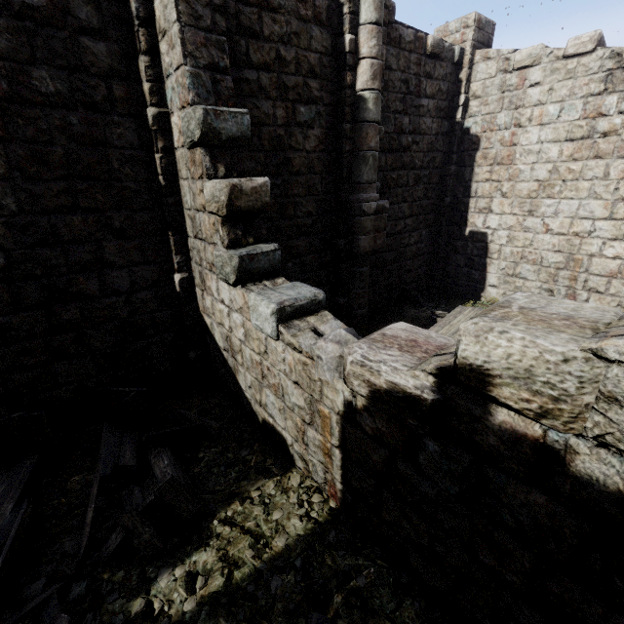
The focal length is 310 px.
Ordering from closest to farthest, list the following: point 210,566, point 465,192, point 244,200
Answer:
1. point 210,566
2. point 244,200
3. point 465,192

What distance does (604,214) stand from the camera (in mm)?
8008

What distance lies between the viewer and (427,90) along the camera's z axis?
9055mm

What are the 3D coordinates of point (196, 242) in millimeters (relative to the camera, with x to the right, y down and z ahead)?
(-2011, -1213, 5430)

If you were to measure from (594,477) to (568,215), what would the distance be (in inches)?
376

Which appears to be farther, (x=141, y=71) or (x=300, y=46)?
(x=300, y=46)

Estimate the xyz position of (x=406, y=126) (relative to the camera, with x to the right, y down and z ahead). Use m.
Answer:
(2.70, -5.33, 8.95)

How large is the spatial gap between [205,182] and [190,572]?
476cm

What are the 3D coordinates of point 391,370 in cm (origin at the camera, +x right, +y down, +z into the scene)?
(63, 47, 249)

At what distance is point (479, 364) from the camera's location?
1.91 meters

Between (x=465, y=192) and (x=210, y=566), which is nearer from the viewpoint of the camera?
(x=210, y=566)

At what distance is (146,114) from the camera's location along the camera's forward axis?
495cm

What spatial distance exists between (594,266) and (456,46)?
748cm

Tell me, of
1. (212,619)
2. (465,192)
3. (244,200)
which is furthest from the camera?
(465,192)

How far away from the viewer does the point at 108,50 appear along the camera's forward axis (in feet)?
15.2

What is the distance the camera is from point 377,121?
7453mm

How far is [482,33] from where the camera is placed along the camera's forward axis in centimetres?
938

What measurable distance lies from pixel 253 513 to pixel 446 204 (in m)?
10.8

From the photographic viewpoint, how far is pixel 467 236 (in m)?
10.8

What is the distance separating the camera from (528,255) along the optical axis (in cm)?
955

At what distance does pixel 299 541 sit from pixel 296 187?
665cm

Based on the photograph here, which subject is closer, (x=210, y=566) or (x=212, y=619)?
(x=212, y=619)

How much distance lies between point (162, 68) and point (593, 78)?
977cm
